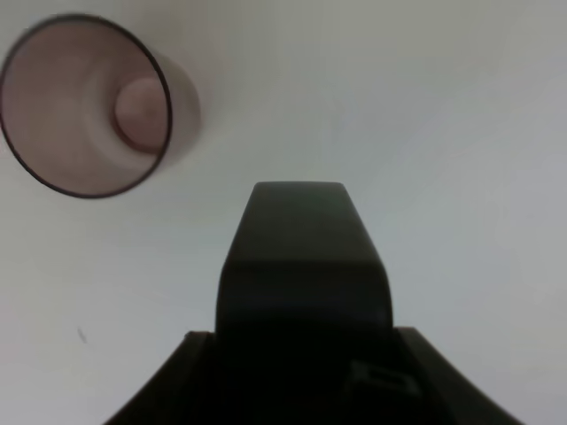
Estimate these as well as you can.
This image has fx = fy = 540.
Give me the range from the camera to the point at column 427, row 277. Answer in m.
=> 0.330 metres or so.
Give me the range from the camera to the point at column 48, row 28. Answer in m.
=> 0.208 metres.
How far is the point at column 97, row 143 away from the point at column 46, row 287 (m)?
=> Around 0.108 metres.
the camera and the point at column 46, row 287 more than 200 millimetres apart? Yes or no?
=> yes
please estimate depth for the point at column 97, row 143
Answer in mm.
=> 282 millimetres, roughly.
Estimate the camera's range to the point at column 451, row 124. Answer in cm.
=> The camera is 31.0 centimetres from the point at column 451, row 124.
